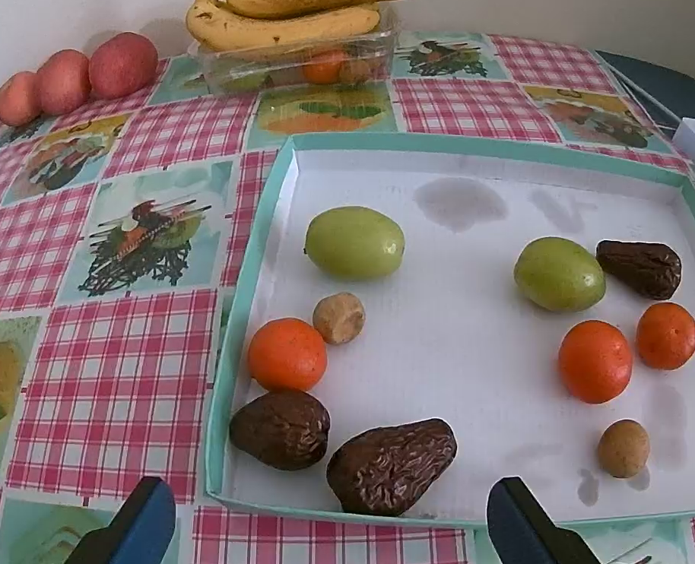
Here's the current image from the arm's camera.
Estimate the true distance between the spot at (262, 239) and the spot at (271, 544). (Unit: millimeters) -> 161 millimeters
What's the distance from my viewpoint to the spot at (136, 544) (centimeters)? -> 7.6 centimeters
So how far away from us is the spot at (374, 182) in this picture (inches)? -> 12.1 inches
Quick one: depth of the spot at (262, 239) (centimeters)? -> 25.9 centimeters
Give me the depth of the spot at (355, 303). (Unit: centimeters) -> 22.6 centimeters
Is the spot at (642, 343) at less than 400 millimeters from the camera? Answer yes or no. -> yes
